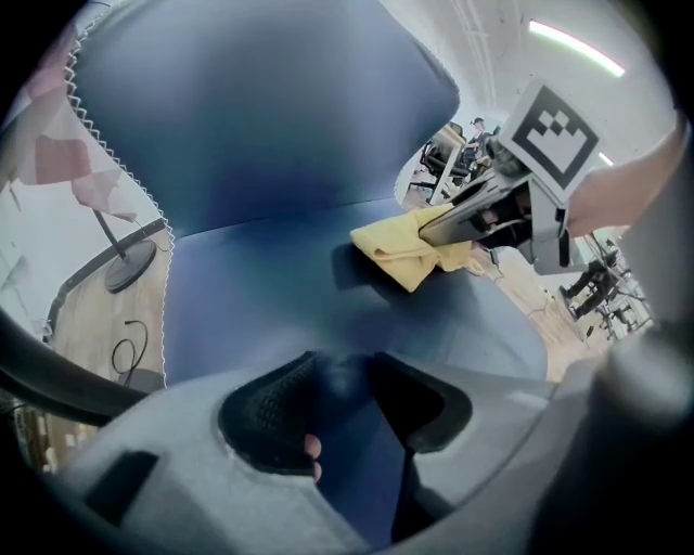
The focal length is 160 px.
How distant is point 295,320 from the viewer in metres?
0.115

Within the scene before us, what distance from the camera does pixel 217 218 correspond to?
16.6cm

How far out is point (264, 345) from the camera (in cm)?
9.8

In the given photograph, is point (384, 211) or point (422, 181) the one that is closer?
point (384, 211)

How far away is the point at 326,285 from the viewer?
14.2 centimetres

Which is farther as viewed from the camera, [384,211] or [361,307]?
[384,211]

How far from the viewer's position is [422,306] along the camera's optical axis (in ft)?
0.489

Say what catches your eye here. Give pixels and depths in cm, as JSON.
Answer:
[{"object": "cloth", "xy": [408, 250], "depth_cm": 15.7}]

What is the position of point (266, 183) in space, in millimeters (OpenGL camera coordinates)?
(-99, 108, -174)

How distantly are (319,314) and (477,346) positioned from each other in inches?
6.20

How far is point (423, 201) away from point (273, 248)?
2216 millimetres

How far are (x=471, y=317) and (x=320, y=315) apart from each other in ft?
0.532

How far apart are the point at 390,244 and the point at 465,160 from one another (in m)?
2.488

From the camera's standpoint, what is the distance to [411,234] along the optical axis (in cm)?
17.4

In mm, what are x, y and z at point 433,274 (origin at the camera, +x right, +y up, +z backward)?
(104, -3, -185)

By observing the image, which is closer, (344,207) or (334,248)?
(334,248)

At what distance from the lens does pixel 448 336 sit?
0.132 m

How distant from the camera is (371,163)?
9.01 inches
